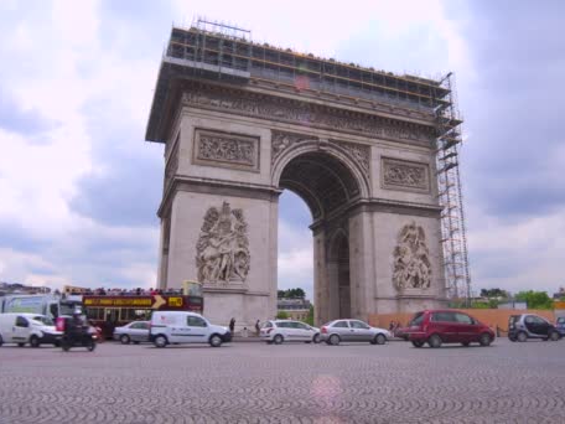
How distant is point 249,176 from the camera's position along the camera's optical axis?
95.6 feet

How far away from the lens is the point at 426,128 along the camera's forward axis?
1353 inches

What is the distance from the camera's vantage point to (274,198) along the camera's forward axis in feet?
97.5

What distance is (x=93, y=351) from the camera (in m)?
16.9

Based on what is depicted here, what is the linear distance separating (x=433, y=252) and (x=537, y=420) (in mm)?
28836

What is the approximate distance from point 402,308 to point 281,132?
41.7ft

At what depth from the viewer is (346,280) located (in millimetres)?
36804

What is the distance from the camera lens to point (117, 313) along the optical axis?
1082 inches

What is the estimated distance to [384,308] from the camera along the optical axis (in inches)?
1173

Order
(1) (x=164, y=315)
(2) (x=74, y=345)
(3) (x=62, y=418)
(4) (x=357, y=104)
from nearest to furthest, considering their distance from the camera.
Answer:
(3) (x=62, y=418) < (2) (x=74, y=345) < (1) (x=164, y=315) < (4) (x=357, y=104)

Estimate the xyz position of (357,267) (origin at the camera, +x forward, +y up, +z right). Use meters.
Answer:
(31.50, -3.43, 4.67)

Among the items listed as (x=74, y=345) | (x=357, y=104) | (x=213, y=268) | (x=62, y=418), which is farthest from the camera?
(x=357, y=104)

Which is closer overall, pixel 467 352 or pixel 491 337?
pixel 467 352

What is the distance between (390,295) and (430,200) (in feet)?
24.1

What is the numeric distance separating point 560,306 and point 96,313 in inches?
1425

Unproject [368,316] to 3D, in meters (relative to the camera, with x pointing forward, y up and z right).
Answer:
(29.66, -6.14, 5.05)

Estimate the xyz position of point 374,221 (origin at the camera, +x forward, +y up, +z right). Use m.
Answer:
(31.16, -0.57, 5.69)

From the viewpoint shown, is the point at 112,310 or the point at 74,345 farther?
the point at 112,310

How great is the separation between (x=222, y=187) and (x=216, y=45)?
9.13 metres

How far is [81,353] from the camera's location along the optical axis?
611 inches

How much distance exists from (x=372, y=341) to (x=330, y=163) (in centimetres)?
1358

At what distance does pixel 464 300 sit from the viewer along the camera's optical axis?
33.6 m

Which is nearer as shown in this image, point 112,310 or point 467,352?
point 467,352
